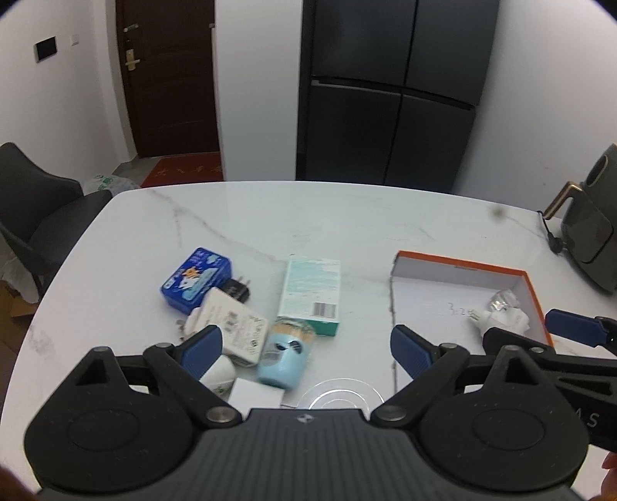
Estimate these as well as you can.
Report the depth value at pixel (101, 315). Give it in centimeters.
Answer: 32.6cm
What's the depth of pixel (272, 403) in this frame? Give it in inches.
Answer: 10.0in
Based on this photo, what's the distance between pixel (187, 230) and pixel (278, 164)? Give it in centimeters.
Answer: 94.5cm
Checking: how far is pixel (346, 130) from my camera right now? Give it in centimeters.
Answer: 119.8cm
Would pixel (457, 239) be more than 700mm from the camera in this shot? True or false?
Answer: False
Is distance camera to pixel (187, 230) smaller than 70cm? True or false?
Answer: True
